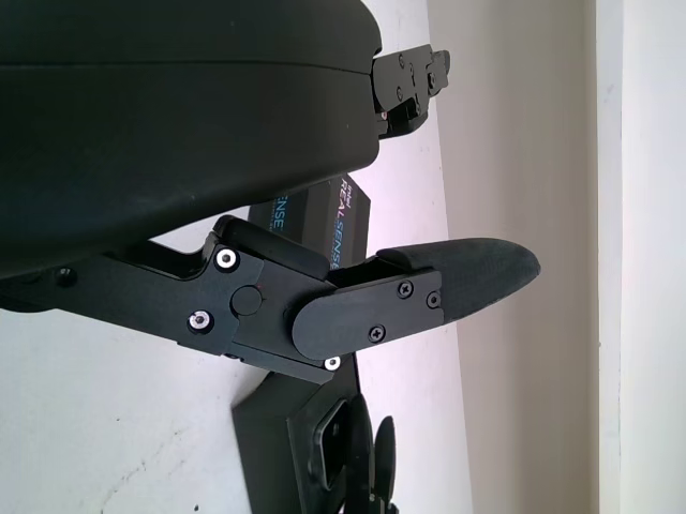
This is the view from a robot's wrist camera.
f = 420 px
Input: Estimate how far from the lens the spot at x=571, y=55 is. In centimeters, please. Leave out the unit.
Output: 48.7
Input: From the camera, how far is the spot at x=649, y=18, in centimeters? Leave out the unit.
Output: 44.9
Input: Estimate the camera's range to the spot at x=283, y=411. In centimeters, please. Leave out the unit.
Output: 20.1
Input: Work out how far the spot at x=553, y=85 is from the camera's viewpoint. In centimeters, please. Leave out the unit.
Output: 50.3
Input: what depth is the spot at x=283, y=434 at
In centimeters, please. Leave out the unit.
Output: 19.7
